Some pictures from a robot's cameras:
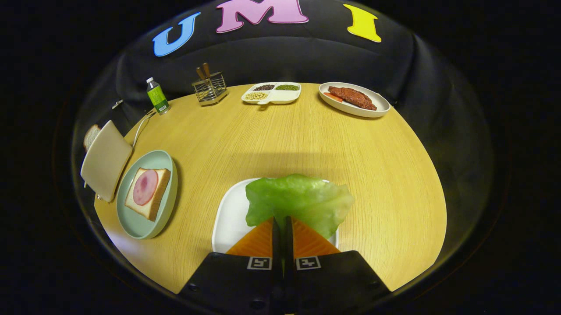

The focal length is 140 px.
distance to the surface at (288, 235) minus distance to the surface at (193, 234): -4 cm
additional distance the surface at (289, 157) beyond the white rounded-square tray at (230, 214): 6 cm
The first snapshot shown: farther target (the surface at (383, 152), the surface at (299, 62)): the surface at (299, 62)
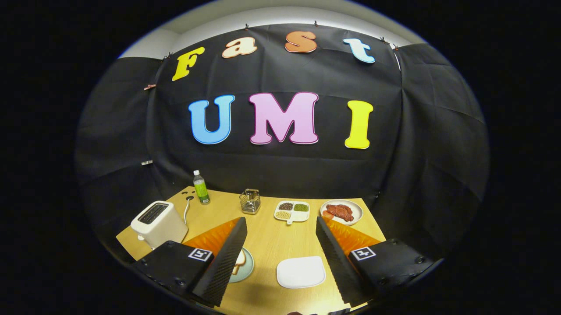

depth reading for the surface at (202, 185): 68 cm
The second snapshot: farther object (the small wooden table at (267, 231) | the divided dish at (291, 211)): the divided dish
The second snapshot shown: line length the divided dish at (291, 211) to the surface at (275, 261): 30 cm
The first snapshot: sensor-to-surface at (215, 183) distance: 20 cm
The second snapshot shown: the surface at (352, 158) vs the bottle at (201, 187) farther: the surface at (352, 158)
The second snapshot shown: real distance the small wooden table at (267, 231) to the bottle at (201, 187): 43 cm
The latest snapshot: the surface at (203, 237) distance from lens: 9 cm
